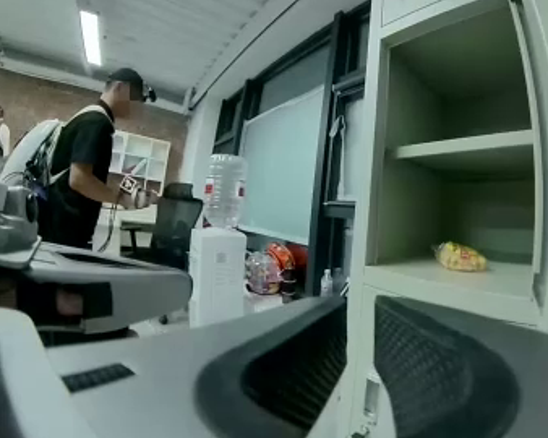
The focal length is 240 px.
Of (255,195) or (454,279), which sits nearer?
(454,279)

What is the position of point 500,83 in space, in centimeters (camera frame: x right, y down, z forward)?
(52.8, -32.1, 35.8)

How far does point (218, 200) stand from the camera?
1556 millimetres

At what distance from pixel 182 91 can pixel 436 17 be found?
4.718 m

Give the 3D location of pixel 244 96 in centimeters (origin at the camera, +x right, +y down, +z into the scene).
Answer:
(-43.8, -148.5, 289.2)

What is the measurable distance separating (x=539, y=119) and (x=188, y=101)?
472.2 centimetres

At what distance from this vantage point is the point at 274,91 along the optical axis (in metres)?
2.467

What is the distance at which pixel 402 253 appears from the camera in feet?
1.424

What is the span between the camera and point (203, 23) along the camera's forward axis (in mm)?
2253

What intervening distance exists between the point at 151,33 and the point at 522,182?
3.653 m

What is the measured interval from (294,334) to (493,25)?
0.491 m

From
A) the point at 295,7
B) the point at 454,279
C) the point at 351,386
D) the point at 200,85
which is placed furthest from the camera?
the point at 200,85

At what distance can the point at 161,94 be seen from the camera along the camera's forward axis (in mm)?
4022

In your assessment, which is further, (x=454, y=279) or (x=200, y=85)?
(x=200, y=85)

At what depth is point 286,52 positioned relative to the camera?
216.6 centimetres

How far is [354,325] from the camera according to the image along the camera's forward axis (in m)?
0.384

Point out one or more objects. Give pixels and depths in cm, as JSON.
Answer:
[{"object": "bag", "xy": [461, 257], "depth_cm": 31.5}]

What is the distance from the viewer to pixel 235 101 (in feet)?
10.979
